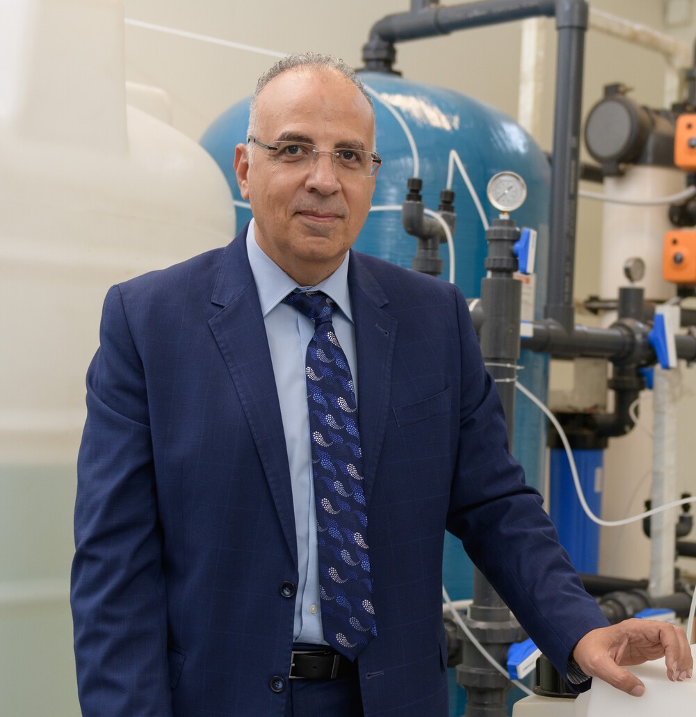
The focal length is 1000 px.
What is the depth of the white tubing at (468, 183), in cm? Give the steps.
Edge pixels: (449, 151), (487, 229)
True size ≈ 22.5 cm
Size in the image = sqrt((487 - 449)^2 + (229 - 151)^2) = 87 px
Distance from the camera = focal length * true size / size in the image = 1000 * 22.5 / 87 = 258.6 cm
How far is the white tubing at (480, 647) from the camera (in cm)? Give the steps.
Edge pixels: (442, 591), (529, 695)
True size ≈ 26.1 cm
Size in the image = sqrt((529 - 442)^2 + (695 - 591)^2) = 136 px
Distance from the camera = focal length * true size / size in the image = 1000 * 26.1 / 136 = 191.9 cm
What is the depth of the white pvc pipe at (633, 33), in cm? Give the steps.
Edge pixels: (588, 12), (689, 58)
True size ≈ 40.6 cm
Size in the image = sqrt((689 - 588)^2 + (58 - 12)^2) = 111 px
Distance from the camera = focal length * true size / size in the image = 1000 * 40.6 / 111 = 365.8 cm
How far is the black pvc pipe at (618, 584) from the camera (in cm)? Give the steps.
Edge pixels: (581, 582), (648, 585)
True size ≈ 20.3 cm
Size in the image = sqrt((648 - 581)^2 + (585 - 582)^2) = 67 px
Distance from the camera = focal length * true size / size in the image = 1000 * 20.3 / 67 = 303.0 cm
